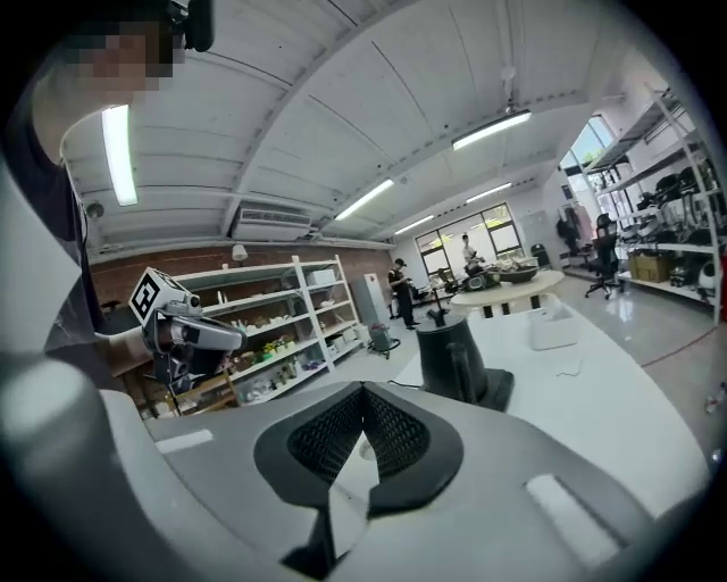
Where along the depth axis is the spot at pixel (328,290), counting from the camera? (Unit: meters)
3.74 m.
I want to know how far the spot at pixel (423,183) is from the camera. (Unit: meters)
2.99 m.
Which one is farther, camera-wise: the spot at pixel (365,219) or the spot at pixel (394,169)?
The spot at pixel (365,219).
